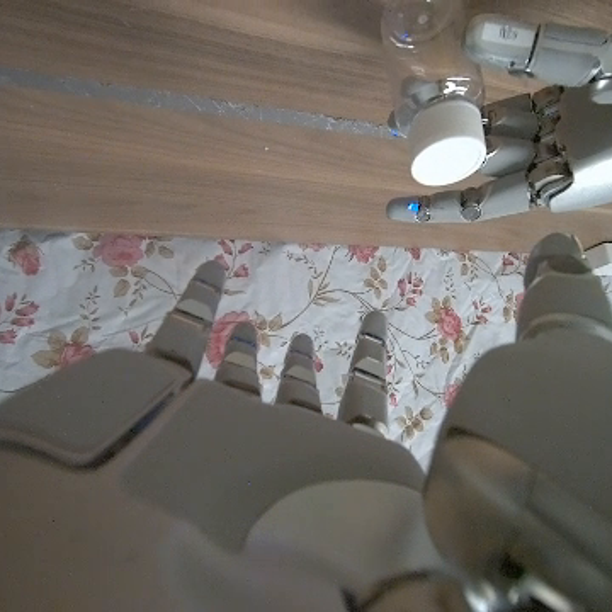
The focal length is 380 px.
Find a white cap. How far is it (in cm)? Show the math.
Position in the image: (447, 150)
Edges: (411, 146), (483, 138)
Span in pixels = sqrt((483 - 411)^2 + (146 - 138)^2) = 72 px
Physical span: about 3.2 cm
Distance = focal length * physical span / span in pixels = 380 * 3.2 / 72 = 16.9 cm
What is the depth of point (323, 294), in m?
0.62
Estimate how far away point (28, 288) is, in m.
0.48
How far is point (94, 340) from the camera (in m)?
0.49
